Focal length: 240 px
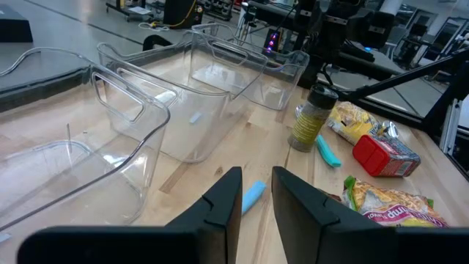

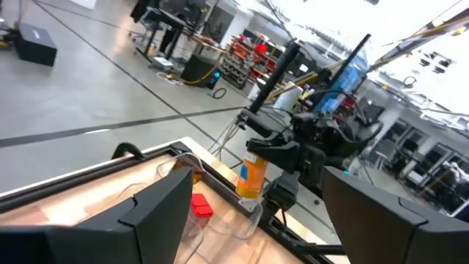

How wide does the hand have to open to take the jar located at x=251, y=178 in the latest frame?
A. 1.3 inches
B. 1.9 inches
B
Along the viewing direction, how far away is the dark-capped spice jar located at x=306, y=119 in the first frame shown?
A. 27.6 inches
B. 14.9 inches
B
